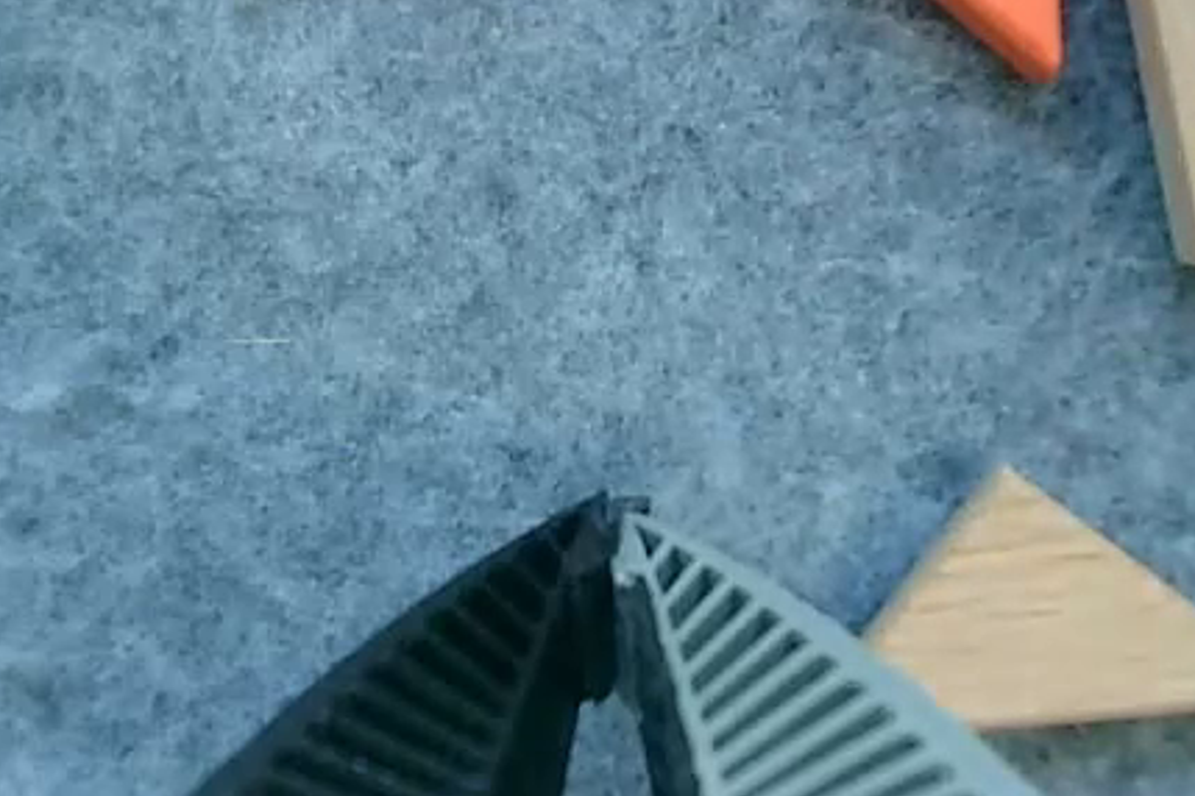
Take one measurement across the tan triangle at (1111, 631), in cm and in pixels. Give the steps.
Physical size ≈ 1.7 cm
Edges: (1041, 726), (1153, 576)
Size in pixels = √((1153 - 1041)² + (726 - 576)²) = 187 px
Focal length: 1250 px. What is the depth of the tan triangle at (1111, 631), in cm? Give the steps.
Depth = focal length × physical size / size in pixels = 1250 × 1.7 / 187 = 11.4 cm
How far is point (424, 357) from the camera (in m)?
0.132
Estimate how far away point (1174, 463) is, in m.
0.121
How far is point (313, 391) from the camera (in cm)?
13.3
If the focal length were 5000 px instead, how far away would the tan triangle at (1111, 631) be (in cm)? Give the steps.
Depth = focal length × physical size / size in pixels = 5000 × 1.7 / 187 = 45.5 cm
